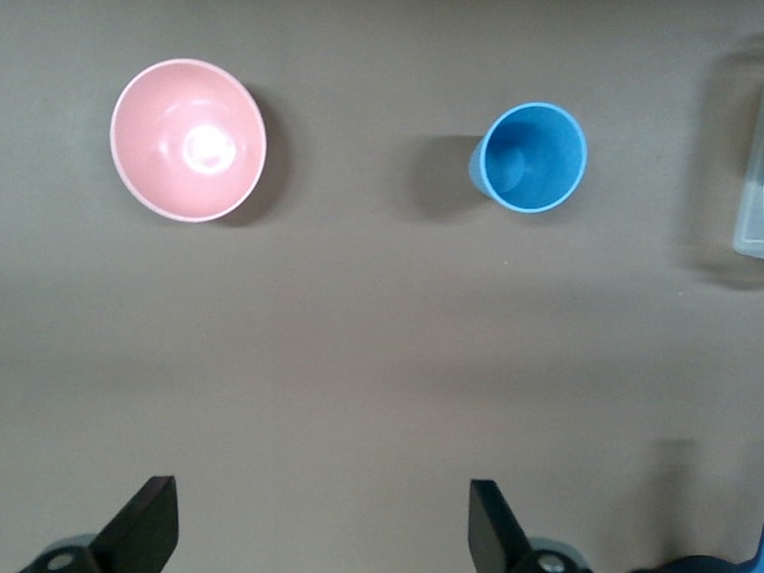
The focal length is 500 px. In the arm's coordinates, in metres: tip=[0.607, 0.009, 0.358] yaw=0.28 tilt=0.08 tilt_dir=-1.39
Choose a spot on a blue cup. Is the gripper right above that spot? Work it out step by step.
Blue cup: pixel (527, 166)
Spot straight below the gripper: (349, 299)
Offset right in the image ~ 0.175 m
Offset up in the image ~ 0.133 m
Image right, in the arm's axes = (cos(yaw), sin(yaw)) = (cos(0.28), sin(0.28)) = (0.961, 0.276)
Image up, in the arm's axes = (-sin(yaw), cos(yaw)) = (-0.276, 0.961)
Move = offset right * image right + offset up * image up = 0.175 * (0.961, 0.276) + 0.133 * (-0.276, 0.961) = (0.131, 0.176) m
Target = tip + move = (0.607, 0.009) + (0.131, 0.176) = (0.738, 0.185) m
Length of the move = sqrt(0.131**2 + 0.176**2) = 0.219 m
Lined up (within 0.02 m)? 0.219 >= 0.02, so no
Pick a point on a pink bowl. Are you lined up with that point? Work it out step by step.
Pink bowl: pixel (187, 135)
Spot straight below the gripper: (349, 299)
Offset right in the image ~ -0.151 m
Offset up in the image ~ 0.165 m
Image right, in the arm's axes = (cos(yaw), sin(yaw)) = (cos(0.28), sin(0.28)) = (0.961, 0.276)
Image up, in the arm's axes = (-sin(yaw), cos(yaw)) = (-0.276, 0.961)
Move = offset right * image right + offset up * image up = -0.151 * (0.961, 0.276) + 0.165 * (-0.276, 0.961) = (-0.191, 0.117) m
Target = tip + move = (0.607, 0.009) + (-0.191, 0.117) = (0.416, 0.126) m
Length of the move = sqrt((-0.191)**2 + 0.117**2) = 0.224 m
Lined up (within 0.02 m)? 0.224 >= 0.02, so no
